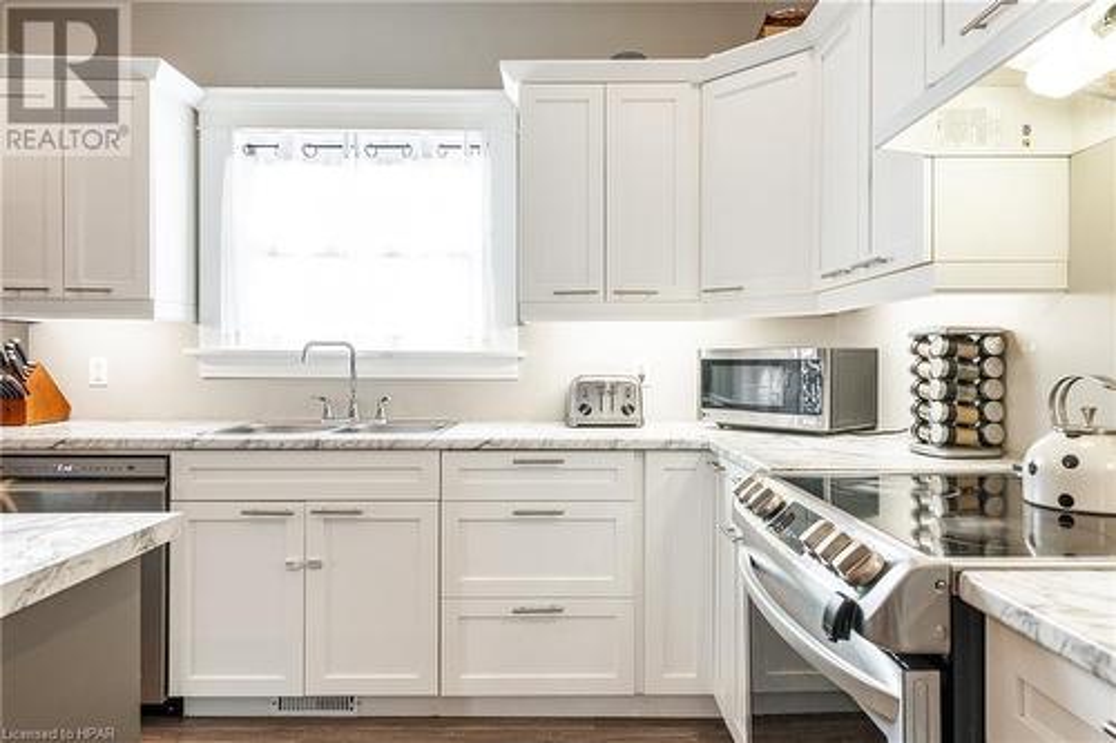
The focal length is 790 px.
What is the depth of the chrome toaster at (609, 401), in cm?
295.5
